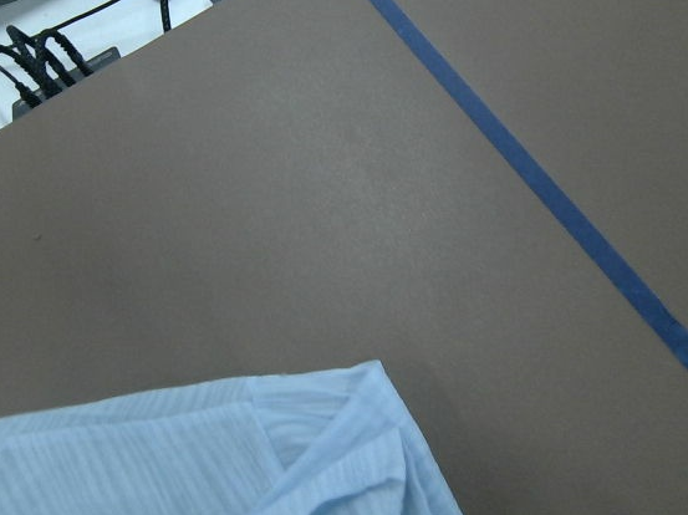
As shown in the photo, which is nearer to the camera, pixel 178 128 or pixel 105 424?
pixel 105 424

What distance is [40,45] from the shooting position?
36.7 cm

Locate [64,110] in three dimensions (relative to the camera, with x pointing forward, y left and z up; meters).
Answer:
(0.315, 0.155, 0.082)

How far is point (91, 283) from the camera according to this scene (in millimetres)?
272

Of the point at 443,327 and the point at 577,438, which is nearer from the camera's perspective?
the point at 577,438

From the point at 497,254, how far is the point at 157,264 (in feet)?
0.509

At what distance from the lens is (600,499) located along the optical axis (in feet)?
0.679

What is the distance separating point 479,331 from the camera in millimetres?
235

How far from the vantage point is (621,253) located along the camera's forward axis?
0.239 metres

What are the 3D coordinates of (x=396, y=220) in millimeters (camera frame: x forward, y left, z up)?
(260, -24, 17)

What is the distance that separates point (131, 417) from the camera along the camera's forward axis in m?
0.243

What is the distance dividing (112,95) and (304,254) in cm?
15.1

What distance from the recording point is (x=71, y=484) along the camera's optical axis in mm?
236

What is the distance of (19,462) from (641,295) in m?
0.266

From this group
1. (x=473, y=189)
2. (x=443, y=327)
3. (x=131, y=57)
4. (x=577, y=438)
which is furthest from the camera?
(x=131, y=57)

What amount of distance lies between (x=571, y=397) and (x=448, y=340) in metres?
0.050

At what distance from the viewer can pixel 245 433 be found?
0.763 feet

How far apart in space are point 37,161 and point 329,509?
233mm

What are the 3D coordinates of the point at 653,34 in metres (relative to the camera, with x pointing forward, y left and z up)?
(0.275, -0.148, 0.107)

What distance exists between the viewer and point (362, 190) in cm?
26.8

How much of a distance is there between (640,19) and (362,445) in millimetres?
239

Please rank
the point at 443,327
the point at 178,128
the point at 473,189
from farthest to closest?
the point at 178,128
the point at 473,189
the point at 443,327
